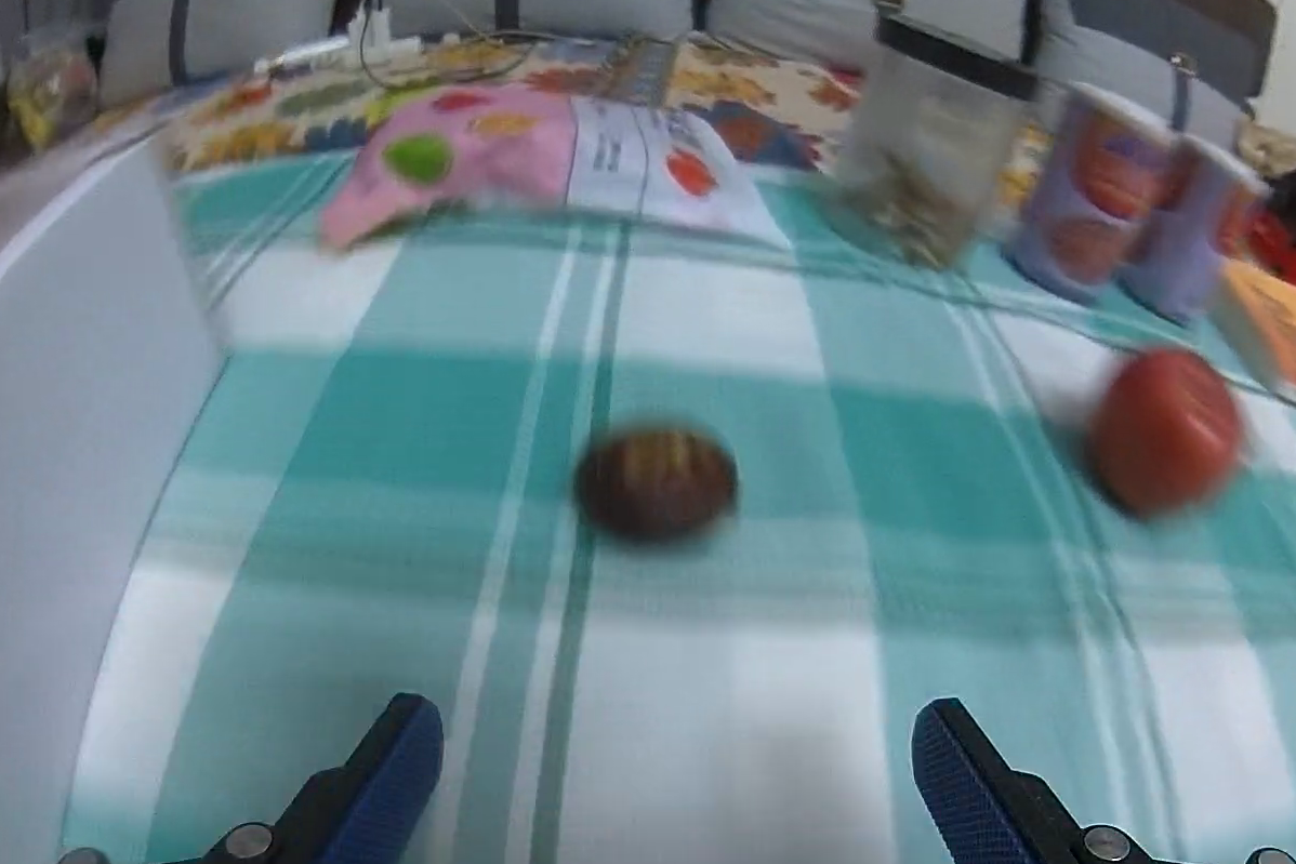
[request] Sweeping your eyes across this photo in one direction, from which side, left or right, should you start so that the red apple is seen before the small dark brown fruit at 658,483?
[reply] right
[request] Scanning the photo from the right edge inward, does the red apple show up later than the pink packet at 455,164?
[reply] no
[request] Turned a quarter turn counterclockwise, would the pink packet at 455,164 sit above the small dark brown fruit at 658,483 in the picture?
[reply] no
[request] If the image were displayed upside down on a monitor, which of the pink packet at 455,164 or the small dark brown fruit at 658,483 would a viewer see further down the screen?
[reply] the pink packet
